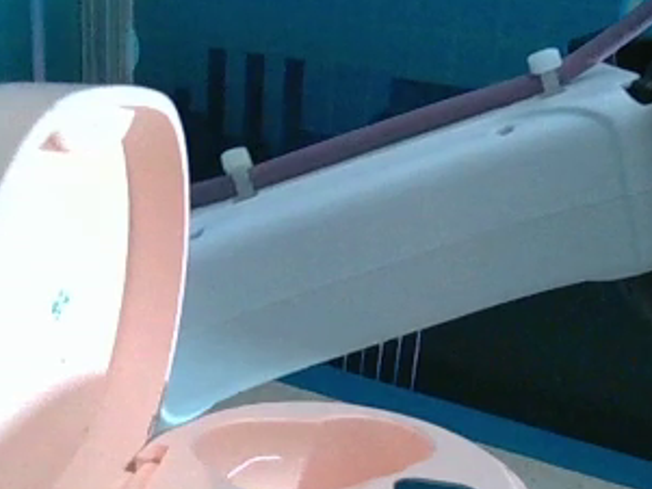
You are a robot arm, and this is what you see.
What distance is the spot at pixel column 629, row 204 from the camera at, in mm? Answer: Close to 237mm.
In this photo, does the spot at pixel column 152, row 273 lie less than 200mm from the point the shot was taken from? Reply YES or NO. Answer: YES.
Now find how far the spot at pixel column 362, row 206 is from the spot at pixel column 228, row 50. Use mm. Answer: About 622mm, straight-line.
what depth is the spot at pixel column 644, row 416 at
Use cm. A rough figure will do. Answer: 74cm from the camera.
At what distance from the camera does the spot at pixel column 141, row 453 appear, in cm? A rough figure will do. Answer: The depth is 8cm.
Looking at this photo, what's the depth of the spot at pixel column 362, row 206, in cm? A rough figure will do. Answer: The depth is 24cm.
